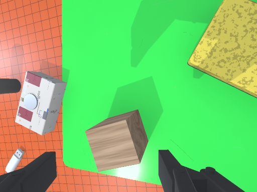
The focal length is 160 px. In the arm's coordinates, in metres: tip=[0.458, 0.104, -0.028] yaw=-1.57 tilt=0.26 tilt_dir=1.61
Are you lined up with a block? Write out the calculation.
Block: pixel (118, 141)
Going straight down, the gripper lands at: (125, 140)
Error right in the image ~ -0.008 m
Error up in the image ~ -0.002 m
Image right, in the arm's axes = (cos(yaw), sin(yaw)) = (cos(-1.57), sin(-1.57)) = (0.001, -1.000)
Image up, in the arm's axes = (-sin(yaw), cos(yaw)) = (1.000, 0.001)
Move = error right * image right + error up * image up = -0.008 * (0.001, -1.000) + (-0.002) * (1.000, 0.001) = (-0.002, 0.008) m
Target = tip + move = (0.458, 0.104) + (-0.002, 0.008) = (0.456, 0.112) m
Length of the move = sqrt((-0.002)**2 + 0.008**2) = 0.008 m
Lined up (within 0.02 m)? 0.008 < 0.02, so yes
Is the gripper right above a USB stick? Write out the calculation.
USB stick: pixel (14, 160)
Going straight down, the gripper lands at: (125, 140)
Error right in the image ~ -0.210 m
Error up in the image ~ -0.073 m
Image right, in the arm's axes = (cos(yaw), sin(yaw)) = (cos(-1.57), sin(-1.57)) = (0.001, -1.000)
Image up, in the arm's axes = (-sin(yaw), cos(yaw)) = (1.000, 0.001)
Move = error right * image right + error up * image up = -0.210 * (0.001, -1.000) + (-0.073) * (1.000, 0.001) = (-0.073, 0.210) m
Target = tip + move = (0.458, 0.104) + (-0.073, 0.210) = (0.385, 0.314) m
Length of the move = sqrt((-0.073)**2 + 0.210**2) = 0.222 m
Lined up (within 0.02 m)? 0.222 >= 0.02, so no
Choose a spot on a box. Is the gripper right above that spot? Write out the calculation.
Box: pixel (47, 102)
Going straight down, the gripper lands at: (125, 140)
Error right in the image ~ -0.123 m
Error up in the image ~ 0.031 m
Image right, in the arm's axes = (cos(yaw), sin(yaw)) = (cos(-1.57), sin(-1.57)) = (0.001, -1.000)
Image up, in the arm's axes = (-sin(yaw), cos(yaw)) = (1.000, 0.001)
Move = error right * image right + error up * image up = -0.123 * (0.001, -1.000) + 0.031 * (1.000, 0.001) = (0.031, 0.123) m
Target = tip + move = (0.458, 0.104) + (0.031, 0.123) = (0.489, 0.227) m
Length of the move = sqrt(0.031**2 + 0.123**2) = 0.127 m
Lined up (within 0.02 m)? 0.127 >= 0.02, so no
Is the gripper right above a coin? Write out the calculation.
Coin: pixel (30, 101)
Going straight down, the gripper lands at: (125, 140)
Error right in the image ~ -0.148 m
Error up in the image ~ 0.031 m
Image right, in the arm's axes = (cos(yaw), sin(yaw)) = (cos(-1.57), sin(-1.57)) = (0.001, -1.000)
Image up, in the arm's axes = (-sin(yaw), cos(yaw)) = (1.000, 0.001)
Move = error right * image right + error up * image up = -0.148 * (0.001, -1.000) + 0.031 * (1.000, 0.001) = (0.031, 0.148) m
Target = tip + move = (0.458, 0.104) + (0.031, 0.148) = (0.489, 0.252) m
Length of the move = sqrt(0.031**2 + 0.148**2) = 0.151 m
Lined up (within 0.02 m)? 0.151 >= 0.02, so no
